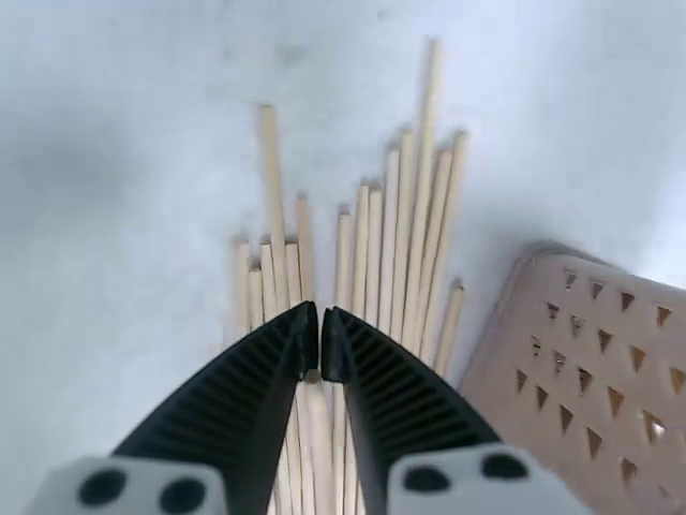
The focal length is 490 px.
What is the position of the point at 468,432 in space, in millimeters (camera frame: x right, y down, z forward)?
(23, 33, 87)

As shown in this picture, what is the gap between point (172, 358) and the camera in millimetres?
215

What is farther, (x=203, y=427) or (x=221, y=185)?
(x=221, y=185)

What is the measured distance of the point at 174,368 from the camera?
0.216 meters

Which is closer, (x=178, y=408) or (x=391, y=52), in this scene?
(x=178, y=408)

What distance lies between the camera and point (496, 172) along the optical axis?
0.225m

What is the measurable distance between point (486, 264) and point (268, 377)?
156mm

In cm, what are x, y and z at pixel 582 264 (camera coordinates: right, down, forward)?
(10.2, 0.7, 20.4)

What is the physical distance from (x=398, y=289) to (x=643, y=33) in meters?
0.164

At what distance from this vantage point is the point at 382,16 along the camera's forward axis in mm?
200

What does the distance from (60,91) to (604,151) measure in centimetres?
23.7

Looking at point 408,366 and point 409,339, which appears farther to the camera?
point 409,339

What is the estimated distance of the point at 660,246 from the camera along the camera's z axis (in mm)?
251

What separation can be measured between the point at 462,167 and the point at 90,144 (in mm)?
156

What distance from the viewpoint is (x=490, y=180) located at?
225mm

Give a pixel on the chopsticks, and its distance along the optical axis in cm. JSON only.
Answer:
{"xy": [370, 259], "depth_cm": 22.1}

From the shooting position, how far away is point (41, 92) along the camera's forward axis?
7.19 inches

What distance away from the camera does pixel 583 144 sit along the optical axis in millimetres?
231
